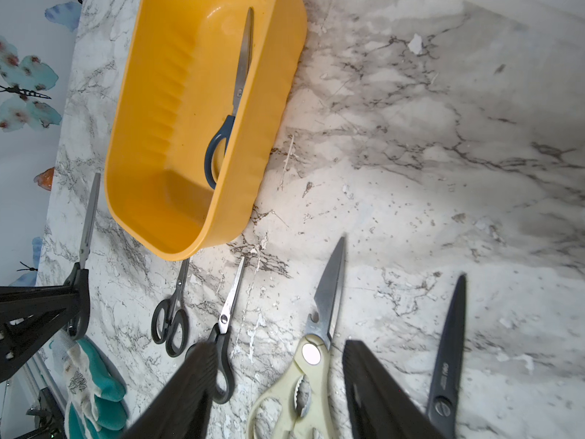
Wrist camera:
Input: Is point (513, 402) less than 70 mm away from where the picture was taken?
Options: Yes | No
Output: No
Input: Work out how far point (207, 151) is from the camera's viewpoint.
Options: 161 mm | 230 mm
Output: 230 mm
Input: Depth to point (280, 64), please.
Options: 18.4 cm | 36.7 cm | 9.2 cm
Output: 18.4 cm
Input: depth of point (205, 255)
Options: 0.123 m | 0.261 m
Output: 0.261 m
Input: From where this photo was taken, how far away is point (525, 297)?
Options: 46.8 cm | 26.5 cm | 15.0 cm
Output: 15.0 cm
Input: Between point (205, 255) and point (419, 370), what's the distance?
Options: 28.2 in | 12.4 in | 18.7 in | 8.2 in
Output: 8.2 in
